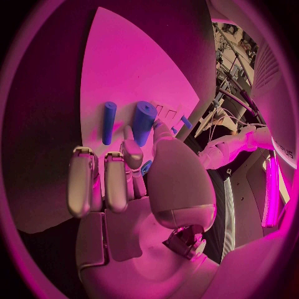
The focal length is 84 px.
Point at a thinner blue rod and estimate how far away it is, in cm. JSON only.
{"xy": [108, 122], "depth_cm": 9.5}
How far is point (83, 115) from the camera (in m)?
0.080
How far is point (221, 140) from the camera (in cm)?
32.2
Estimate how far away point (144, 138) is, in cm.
13.9
